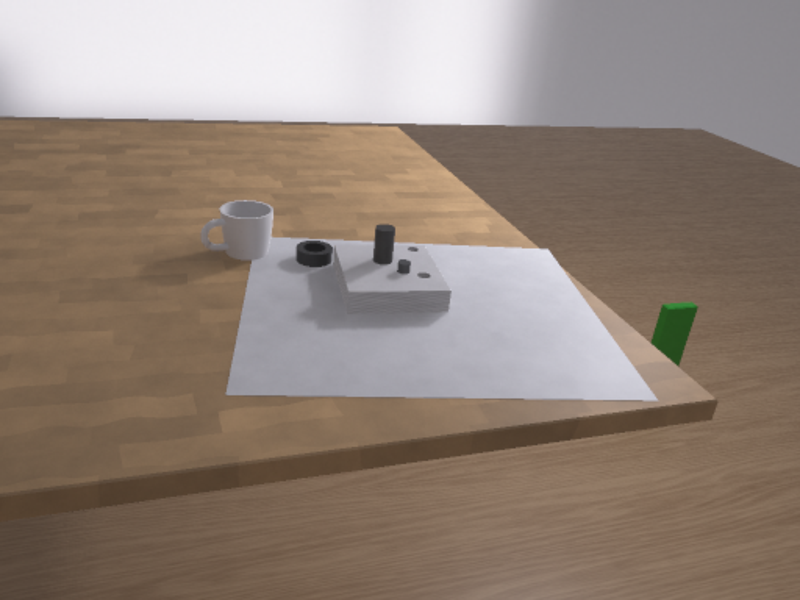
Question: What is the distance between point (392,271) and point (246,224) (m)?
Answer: Roughly 0.212m.

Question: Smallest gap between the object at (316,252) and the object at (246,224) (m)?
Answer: Roughly 0.039m.

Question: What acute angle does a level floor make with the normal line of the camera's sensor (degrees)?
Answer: Roughly 27°.

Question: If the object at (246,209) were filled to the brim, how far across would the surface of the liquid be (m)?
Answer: Roughly 0.067m.

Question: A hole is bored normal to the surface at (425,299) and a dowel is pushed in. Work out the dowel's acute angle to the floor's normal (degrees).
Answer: Roughly 87°.

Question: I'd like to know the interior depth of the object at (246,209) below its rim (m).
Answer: Roughly 0.062m.

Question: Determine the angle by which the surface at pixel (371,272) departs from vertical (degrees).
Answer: Roughly 90°.

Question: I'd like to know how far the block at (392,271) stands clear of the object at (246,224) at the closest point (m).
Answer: Roughly 0.092m.

